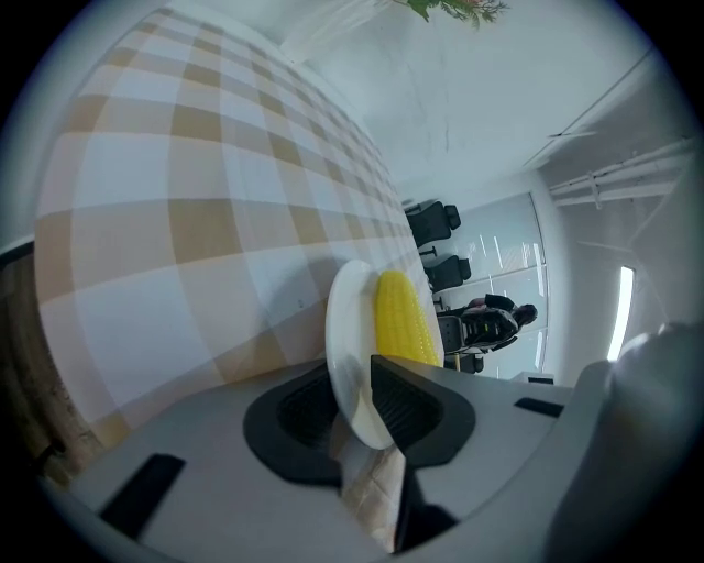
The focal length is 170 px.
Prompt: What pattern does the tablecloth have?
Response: Checkered, in tan and white

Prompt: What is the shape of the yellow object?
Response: Long and rounded

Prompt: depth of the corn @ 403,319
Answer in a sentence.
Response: It's 136 millimeters away.

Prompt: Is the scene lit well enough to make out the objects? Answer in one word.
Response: Yes

